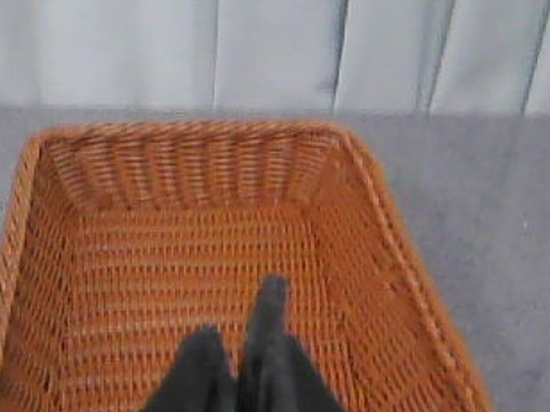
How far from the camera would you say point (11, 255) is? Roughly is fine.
0.50 meters

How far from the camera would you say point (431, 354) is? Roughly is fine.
0.47 meters

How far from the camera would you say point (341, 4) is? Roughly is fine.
0.78 meters

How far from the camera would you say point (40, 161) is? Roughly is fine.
0.59 meters

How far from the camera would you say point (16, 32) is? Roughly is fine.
0.76 meters

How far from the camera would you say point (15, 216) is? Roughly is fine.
0.53 meters

